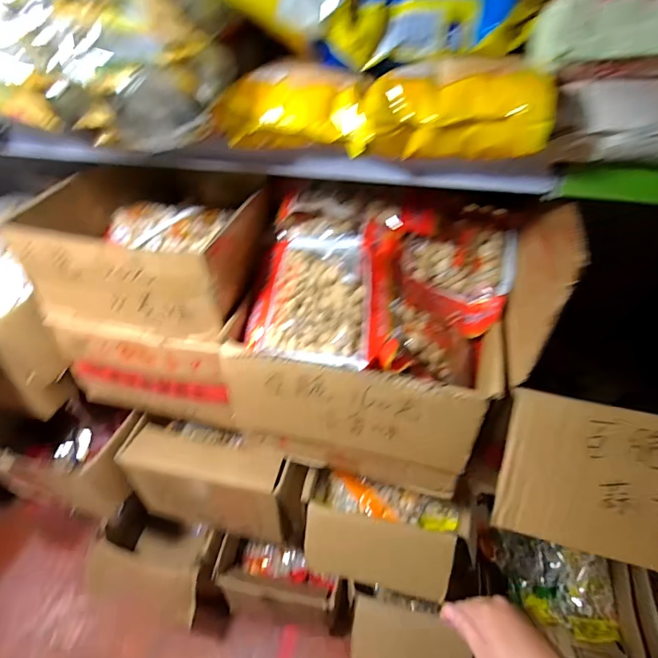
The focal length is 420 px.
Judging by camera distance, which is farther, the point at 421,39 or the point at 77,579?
the point at 77,579

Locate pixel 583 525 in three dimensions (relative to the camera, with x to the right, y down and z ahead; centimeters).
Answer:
(30.2, 23.4, 51.4)

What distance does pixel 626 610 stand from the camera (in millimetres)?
1142

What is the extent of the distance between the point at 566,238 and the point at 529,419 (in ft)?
0.719

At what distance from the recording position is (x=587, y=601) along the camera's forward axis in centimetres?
118.4

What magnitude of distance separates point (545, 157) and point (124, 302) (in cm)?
58.7

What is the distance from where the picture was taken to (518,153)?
41.8cm

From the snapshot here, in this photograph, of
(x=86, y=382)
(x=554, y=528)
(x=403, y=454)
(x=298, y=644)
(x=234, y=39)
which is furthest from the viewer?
(x=298, y=644)

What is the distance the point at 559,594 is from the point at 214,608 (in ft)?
3.446

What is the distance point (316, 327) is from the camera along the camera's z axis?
0.564 metres

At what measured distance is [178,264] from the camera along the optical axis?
1.749ft

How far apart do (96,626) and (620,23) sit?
197.2 centimetres

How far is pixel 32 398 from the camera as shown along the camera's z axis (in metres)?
0.760

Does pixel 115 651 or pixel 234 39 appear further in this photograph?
pixel 115 651

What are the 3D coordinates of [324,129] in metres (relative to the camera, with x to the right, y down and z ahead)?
(-0.006, -0.216, 0.446)

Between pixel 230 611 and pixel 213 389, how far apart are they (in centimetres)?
109.4

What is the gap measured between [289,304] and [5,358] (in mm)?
513

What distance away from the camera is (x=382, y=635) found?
1.052 m

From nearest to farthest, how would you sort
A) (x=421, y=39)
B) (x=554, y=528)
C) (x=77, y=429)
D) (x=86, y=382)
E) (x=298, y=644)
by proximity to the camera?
1. (x=421, y=39)
2. (x=554, y=528)
3. (x=86, y=382)
4. (x=77, y=429)
5. (x=298, y=644)

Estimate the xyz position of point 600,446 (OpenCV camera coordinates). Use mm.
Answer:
(317, 137, 505)

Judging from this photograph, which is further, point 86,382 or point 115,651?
point 115,651

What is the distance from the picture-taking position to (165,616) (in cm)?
146.4

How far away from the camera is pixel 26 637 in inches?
53.15
